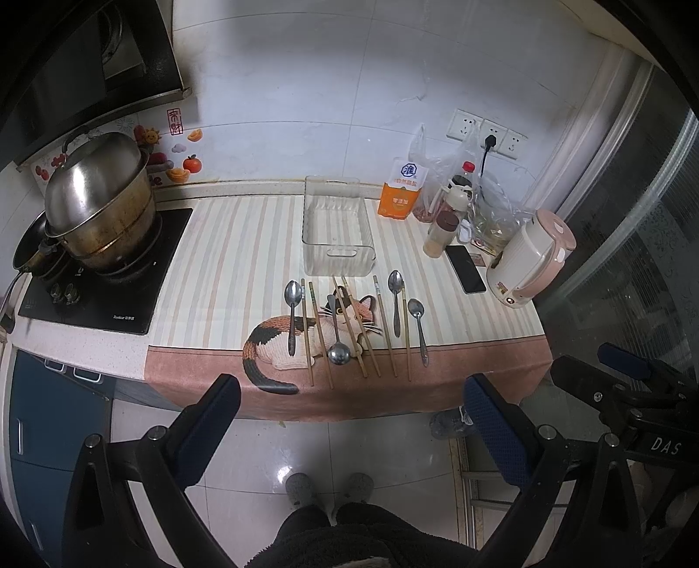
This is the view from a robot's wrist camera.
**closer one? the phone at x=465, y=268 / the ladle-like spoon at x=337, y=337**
The ladle-like spoon.

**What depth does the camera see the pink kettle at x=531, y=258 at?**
51.4 cm.

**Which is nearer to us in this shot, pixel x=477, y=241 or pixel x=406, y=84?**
Pixel x=406, y=84.

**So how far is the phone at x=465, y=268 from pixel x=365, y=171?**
39.6 cm.

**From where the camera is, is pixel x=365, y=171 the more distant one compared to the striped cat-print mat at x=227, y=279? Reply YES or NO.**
YES.

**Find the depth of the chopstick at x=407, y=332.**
55.6 cm.

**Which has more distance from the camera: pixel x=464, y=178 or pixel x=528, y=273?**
Pixel x=464, y=178.

